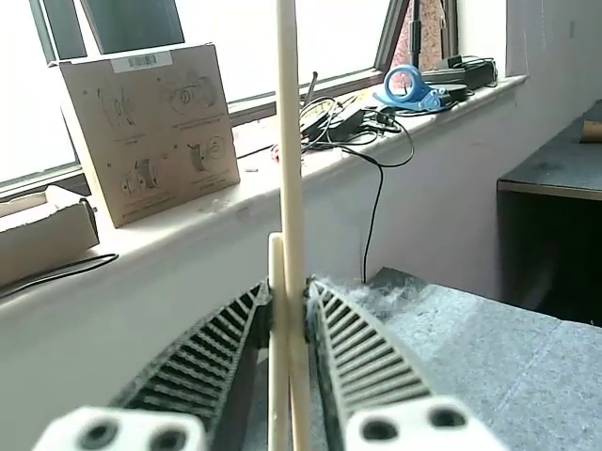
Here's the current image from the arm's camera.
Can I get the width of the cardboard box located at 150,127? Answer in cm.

18.7 cm

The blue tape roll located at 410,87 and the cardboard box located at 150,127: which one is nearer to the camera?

The cardboard box

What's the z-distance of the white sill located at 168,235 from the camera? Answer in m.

0.473 m

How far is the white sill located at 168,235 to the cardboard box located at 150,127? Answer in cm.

13.4 cm

